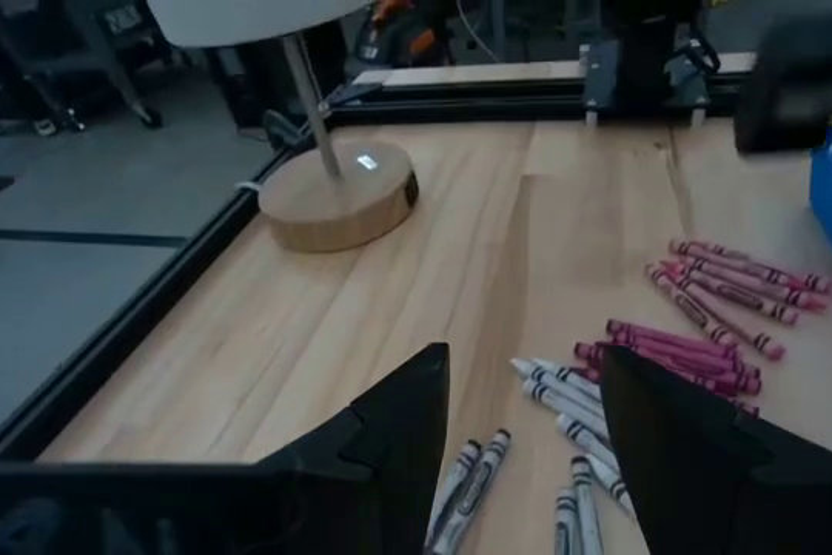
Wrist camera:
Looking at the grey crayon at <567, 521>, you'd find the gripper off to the left in this shot.
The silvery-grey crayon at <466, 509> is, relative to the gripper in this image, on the left.
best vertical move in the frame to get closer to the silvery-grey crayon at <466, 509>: down
